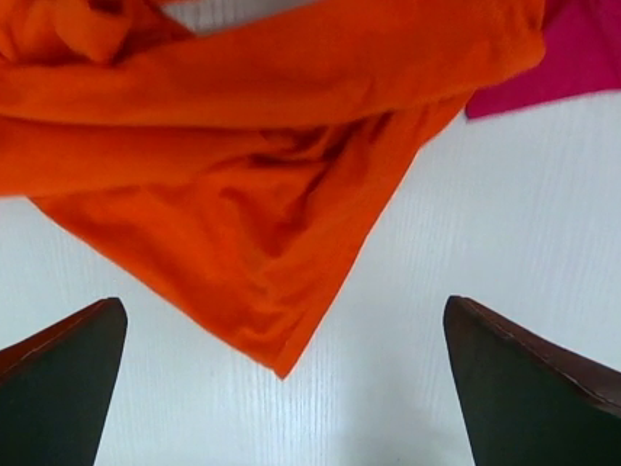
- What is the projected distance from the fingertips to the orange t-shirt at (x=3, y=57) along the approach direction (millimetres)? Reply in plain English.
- The fingertips would draw level with the orange t-shirt at (x=3, y=57) after a forward move of 170 millimeters.
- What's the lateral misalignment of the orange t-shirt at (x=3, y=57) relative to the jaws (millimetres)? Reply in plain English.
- Laterally, the orange t-shirt at (x=3, y=57) lies away from the gripper tips by 142 millimeters to the left.
